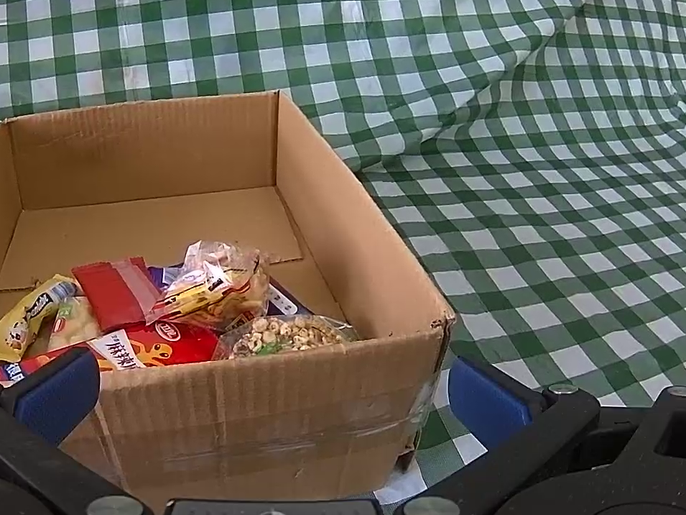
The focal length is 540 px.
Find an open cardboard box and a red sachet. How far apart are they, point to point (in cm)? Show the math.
Open cardboard box: at (251, 434), depth ≈ 23.8 cm
Red sachet: at (118, 289), depth ≈ 35.7 cm
Gap across the image ≈ 11.0 cm
Depth gap = 35.7 - 23.8 = 11.9 cm
Distance = √(gap across the image² + depth gap²) = √(11.0² + 11.9²) = 16.2 cm
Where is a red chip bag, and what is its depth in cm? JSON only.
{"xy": [157, 346], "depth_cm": 32.3}
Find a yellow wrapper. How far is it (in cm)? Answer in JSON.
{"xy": [24, 316], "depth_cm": 33.9}
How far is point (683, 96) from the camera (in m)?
0.791
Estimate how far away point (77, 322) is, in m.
0.342
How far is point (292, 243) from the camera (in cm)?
47.1
